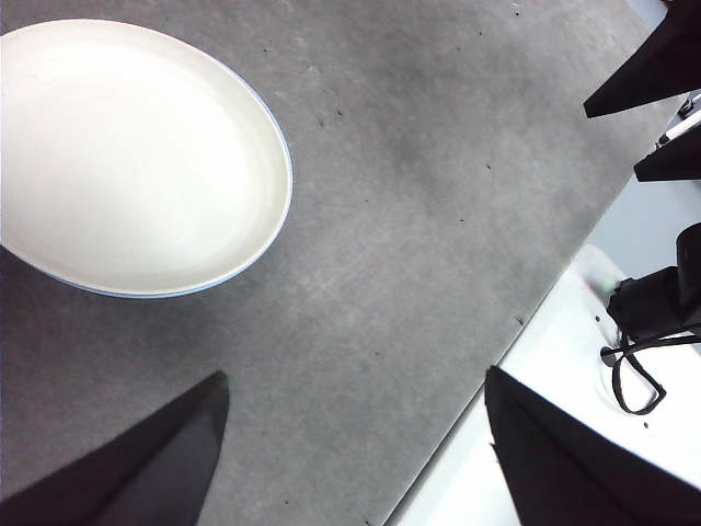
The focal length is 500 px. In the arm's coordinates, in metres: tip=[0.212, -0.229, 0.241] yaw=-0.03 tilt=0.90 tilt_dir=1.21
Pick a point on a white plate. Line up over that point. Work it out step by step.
White plate: pixel (130, 153)
Spot straight below the gripper: (224, 468)
Offset right in the image ≈ -0.091 m
Offset up in the image ≈ 0.196 m
Image right, in the arm's axes = (cos(yaw), sin(yaw)) = (cos(-0.03), sin(-0.03)) = (1.000, -0.030)
Image up, in the arm's axes = (-sin(yaw), cos(yaw)) = (0.030, 1.000)
Move = offset right * image right + offset up * image up = -0.091 * (1.000, -0.030) + 0.196 * (0.030, 1.000) = (-0.085, 0.199) m
Goal = tip + move = (0.212, -0.229) + (-0.085, 0.199) = (0.127, -0.030) m
Distance to move = sqrt((-0.085)^2 + 0.199^2) = 0.216 m
Lined up before moving (within 0.02 m)? 0.216 >= 0.02, so no
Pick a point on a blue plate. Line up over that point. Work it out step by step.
Blue plate: pixel (153, 295)
Spot straight below the gripper: (224, 468)
Offset right in the image ≈ -0.058 m
Offset up in the image ≈ 0.087 m
Image right, in the arm's axes = (cos(yaw), sin(yaw)) = (cos(-0.03), sin(-0.03)) = (1.000, -0.030)
Image up, in the arm's axes = (-sin(yaw), cos(yaw)) = (0.030, 1.000)
Move = offset right * image right + offset up * image up = -0.058 * (1.000, -0.030) + 0.087 * (0.030, 1.000) = (-0.055, 0.089) m
Goal = tip + move = (0.212, -0.229) + (-0.055, 0.089) = (0.157, -0.140) m
Distance to move = sqrt((-0.055)^2 + 0.089^2) = 0.105 m
Lined up before moving (within 0.02 m)? 0.105 >= 0.02, so no
